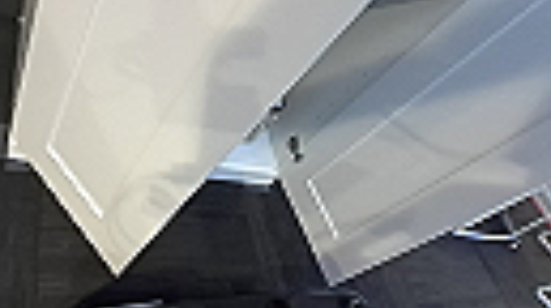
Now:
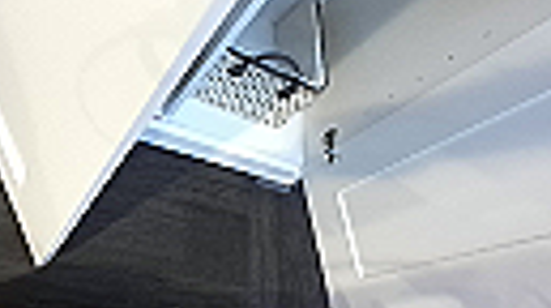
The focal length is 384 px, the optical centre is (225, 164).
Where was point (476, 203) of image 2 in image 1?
[403, 165]
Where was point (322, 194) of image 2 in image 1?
[296, 186]
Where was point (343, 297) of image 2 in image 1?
[329, 257]
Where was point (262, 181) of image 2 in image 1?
[248, 187]
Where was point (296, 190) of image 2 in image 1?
[275, 188]
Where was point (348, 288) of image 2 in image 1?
[331, 249]
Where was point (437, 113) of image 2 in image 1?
[365, 110]
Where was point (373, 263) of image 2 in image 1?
[345, 224]
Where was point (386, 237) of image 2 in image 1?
[351, 204]
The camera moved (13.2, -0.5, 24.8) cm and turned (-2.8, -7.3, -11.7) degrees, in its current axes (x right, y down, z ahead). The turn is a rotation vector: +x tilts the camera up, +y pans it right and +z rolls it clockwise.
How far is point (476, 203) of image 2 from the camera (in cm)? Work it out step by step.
Match in image 1: (403, 165)
Lens distortion: small
Corrected for the turn = (403, 165) rotated by (2.8, 7.3, 11.7) degrees = (464, 190)
Disparity in y = 190 - 203 = -13 px
Pixels from centre = 190 - 164 = 26 px
Depth = (focal length × move down - pixels from centre × move ahead) / disparity = (384 × (-0.5) - 26 × 24.8) / (-13) = (-192 - 644.8) / (-13) = -836.8 / (-13) = 64.4 cm
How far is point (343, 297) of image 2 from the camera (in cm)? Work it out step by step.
Match in image 1: (329, 257)
Lens distortion: small
Corrected for the turn = (329, 257) rotated by (2.8, 7.3, 11.7) degrees = (362, 265)
Disparity in y = 265 - 297 = -32 px
Pixels from centre = 265 - 164 = 101 px
Depth = (focal length × move down - pixels from centre × move ahead) / disparity = (384 × (-0.5) - 101 × 24.8) / (-32) = (-192 - 2504.8) / (-32) = -2696.8 / (-32) = 84.3 cm
